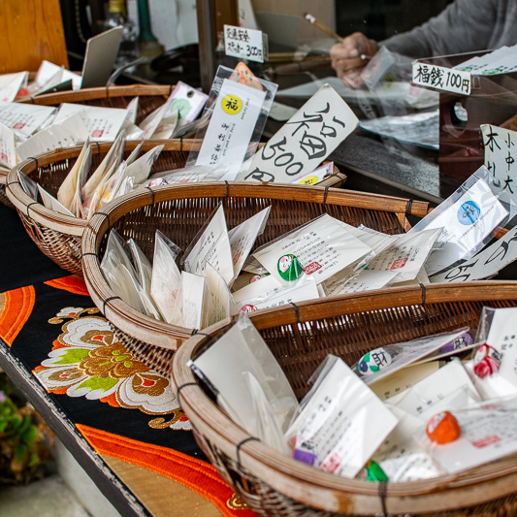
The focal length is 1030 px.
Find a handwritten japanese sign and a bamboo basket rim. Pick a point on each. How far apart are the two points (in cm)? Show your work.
Handwritten japanese sign: pixel (502, 250), depth ≈ 96.1 cm
Bamboo basket rim: pixel (204, 190), depth ≈ 111.9 cm
Gap in the image plane ≈ 29.7 cm
Depth gap = 111.9 - 96.1 = 15.8 cm
Straight-line distance = sqrt(gap in the image plane^2 + depth gap^2) = sqrt(29.7^2 + 15.8^2) = 33.6 cm
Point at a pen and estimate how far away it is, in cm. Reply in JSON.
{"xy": [329, 32], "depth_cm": 147.8}
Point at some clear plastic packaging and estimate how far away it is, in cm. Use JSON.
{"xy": [504, 432], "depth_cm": 71.8}
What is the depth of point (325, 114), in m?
1.24
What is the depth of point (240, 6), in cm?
160.0
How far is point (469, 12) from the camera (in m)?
1.23
